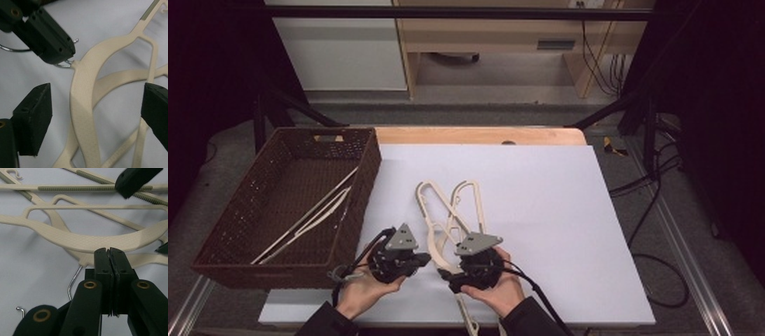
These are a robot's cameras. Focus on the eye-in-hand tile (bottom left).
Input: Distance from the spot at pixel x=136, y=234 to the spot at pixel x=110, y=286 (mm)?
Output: ~56 mm
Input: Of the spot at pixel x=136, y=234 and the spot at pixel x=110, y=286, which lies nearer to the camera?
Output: the spot at pixel x=110, y=286
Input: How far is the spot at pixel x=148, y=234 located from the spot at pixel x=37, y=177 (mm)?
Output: ~182 mm
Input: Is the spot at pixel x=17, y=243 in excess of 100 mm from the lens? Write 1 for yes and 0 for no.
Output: 1
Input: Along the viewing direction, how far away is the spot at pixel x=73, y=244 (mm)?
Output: ~107 mm
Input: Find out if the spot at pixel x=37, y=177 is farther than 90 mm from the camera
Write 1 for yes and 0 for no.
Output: 1
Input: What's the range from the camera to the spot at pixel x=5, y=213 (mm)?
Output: ~194 mm
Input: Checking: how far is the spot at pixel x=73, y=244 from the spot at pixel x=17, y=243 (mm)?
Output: ~96 mm
